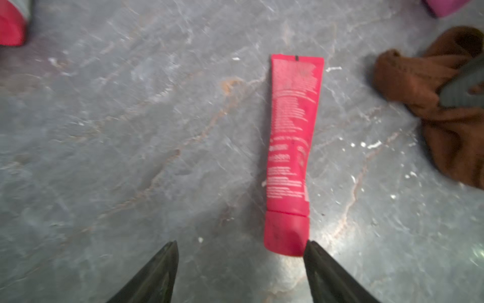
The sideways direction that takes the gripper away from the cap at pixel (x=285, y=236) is left.
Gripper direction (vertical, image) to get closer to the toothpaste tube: up.
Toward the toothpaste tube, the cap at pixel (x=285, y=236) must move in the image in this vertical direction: up.
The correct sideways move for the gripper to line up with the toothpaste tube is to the right.
